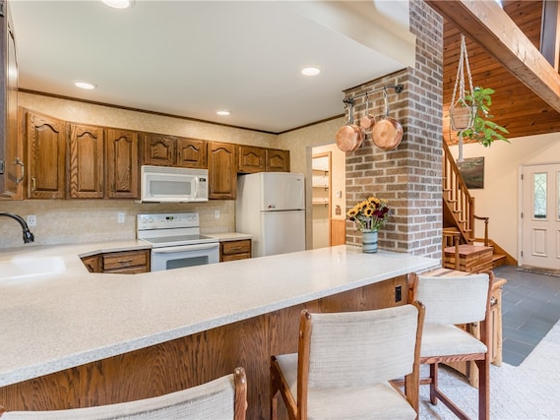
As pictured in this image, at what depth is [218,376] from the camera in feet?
4.38

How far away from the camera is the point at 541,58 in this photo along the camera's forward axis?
354 cm

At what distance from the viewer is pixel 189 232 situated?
153 inches

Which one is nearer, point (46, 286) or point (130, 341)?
point (130, 341)

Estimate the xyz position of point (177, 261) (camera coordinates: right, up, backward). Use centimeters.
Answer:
(-108, -54, -324)

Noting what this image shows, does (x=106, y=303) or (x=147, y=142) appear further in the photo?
(x=147, y=142)

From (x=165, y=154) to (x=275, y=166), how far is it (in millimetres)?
1515

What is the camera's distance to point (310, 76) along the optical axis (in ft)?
8.33

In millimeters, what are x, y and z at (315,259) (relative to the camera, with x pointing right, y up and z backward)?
(247, -343, -2152)

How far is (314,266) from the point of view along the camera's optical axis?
1.93 metres

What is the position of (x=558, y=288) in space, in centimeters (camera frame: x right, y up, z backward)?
(412, -116, -458)

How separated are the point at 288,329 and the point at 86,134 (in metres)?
2.78

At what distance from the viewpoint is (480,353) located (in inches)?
62.3

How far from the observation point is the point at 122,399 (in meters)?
1.11

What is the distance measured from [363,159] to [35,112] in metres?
2.85

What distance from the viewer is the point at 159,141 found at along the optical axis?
3448 mm

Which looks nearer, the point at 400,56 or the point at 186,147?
the point at 400,56

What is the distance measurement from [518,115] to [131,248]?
674cm

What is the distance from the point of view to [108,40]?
1.99m

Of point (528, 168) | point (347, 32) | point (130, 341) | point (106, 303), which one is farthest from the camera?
point (528, 168)

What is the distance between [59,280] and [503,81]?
6.67m

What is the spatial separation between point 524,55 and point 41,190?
4755mm

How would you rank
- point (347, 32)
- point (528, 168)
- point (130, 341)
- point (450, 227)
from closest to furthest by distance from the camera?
point (130, 341)
point (347, 32)
point (450, 227)
point (528, 168)
